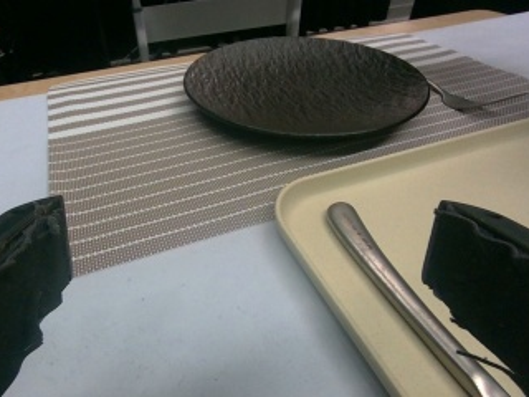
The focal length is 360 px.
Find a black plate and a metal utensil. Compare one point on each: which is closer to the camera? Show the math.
Black plate: at (281, 86), depth: about 33.6 cm
Metal utensil: at (471, 376), depth: about 13.9 cm
Comparison: 13.9 < 33.6
Closer to the camera: metal utensil
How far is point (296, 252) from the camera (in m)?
0.181
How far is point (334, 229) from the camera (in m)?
0.200
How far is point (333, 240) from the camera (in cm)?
19.7
